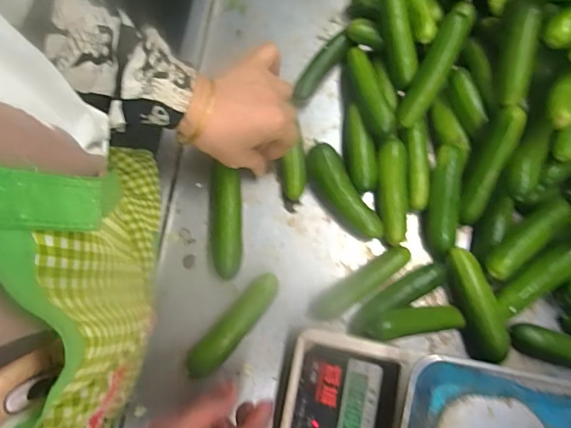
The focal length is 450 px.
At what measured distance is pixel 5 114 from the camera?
18.6 centimetres

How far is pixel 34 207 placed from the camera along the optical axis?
0.189 metres

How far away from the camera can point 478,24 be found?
0.506 meters

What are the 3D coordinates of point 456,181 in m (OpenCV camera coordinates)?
(0.176, -0.033, 0.466)

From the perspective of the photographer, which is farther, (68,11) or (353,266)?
(353,266)

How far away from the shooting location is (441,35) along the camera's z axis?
473 mm

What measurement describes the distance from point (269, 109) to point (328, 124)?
0.126 meters

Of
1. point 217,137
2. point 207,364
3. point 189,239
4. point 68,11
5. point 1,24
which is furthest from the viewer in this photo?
point 189,239

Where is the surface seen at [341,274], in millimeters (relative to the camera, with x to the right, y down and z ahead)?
(62, 66, 495)

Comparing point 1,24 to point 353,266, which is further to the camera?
point 353,266

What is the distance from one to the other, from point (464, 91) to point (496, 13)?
8.3 centimetres

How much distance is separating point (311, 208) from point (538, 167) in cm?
22.8

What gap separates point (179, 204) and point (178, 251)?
52 millimetres

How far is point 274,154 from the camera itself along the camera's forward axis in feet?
1.563

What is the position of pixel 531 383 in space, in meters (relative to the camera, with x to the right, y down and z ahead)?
(0.198, 0.136, 0.363)

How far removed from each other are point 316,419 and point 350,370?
56 millimetres

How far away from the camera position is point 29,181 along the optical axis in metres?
0.188

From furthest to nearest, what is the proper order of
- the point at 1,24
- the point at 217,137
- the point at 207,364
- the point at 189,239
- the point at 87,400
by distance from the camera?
the point at 189,239 → the point at 207,364 → the point at 217,137 → the point at 87,400 → the point at 1,24

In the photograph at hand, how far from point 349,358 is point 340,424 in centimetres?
5.8

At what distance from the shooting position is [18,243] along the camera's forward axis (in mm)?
184

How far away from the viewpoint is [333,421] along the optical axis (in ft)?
1.357

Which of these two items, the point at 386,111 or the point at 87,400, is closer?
the point at 87,400

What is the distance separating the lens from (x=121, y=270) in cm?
28.2
